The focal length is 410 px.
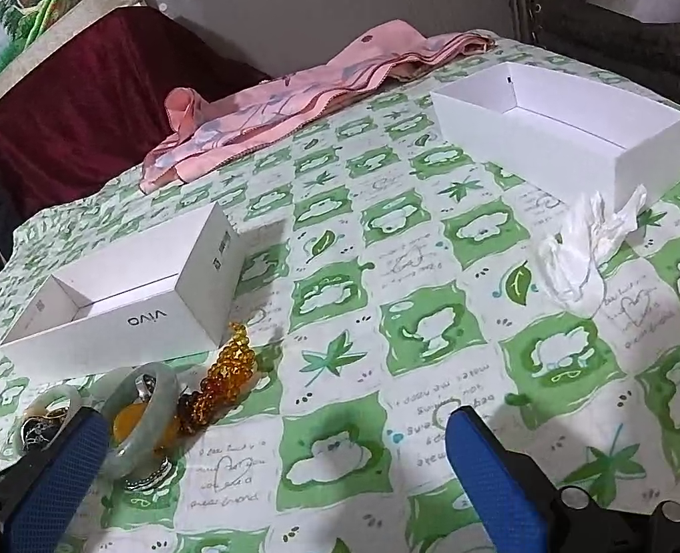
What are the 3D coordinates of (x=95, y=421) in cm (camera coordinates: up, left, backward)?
(-3.8, 6.3, -8.8)

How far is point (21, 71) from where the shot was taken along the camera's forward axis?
0.650 metres

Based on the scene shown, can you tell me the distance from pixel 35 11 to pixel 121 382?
91.0cm

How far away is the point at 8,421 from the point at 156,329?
0.175 metres

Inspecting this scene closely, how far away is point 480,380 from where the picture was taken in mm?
150

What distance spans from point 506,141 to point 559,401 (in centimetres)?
17.2

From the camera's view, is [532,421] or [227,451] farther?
[227,451]

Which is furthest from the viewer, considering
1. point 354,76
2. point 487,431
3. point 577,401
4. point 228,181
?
point 354,76

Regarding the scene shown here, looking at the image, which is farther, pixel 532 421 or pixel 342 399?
pixel 342 399

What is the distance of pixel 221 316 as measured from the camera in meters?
0.231

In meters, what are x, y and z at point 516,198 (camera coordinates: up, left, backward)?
(0.048, -0.108, -0.231)

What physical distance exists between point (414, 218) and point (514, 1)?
688 mm

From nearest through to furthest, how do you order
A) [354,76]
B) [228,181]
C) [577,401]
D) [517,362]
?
[577,401] → [517,362] → [228,181] → [354,76]

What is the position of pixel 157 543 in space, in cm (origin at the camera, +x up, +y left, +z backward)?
(-11.1, 7.1, -13.1)

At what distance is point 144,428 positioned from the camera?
0.156 m

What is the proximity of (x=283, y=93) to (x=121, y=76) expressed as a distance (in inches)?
11.07

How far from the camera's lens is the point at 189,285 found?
0.677 feet

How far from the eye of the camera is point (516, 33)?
0.658m

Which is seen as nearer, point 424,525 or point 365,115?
point 424,525

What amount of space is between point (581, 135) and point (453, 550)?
0.947ft

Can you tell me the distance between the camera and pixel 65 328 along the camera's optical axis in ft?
0.696

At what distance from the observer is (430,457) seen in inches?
5.24

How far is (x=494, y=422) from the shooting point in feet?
0.440
